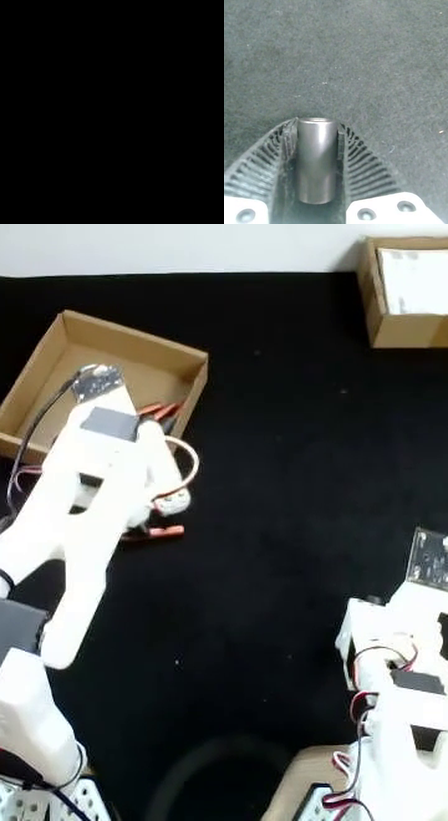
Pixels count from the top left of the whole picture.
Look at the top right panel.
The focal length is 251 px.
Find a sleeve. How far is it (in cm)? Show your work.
Location: (316, 163)
Edge pixels: (315, 204), (318, 118)
Size in the image = sqrt((318 - 315)**2 + (204 - 118)**2) = 86 px
Real size ~ 3.6 cm
Depth = focal length * real size / size in the image = 251 * 3.6 / 86 = 10.5 cm
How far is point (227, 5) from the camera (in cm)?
15.0
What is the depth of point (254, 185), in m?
0.085
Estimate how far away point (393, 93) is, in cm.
12.9
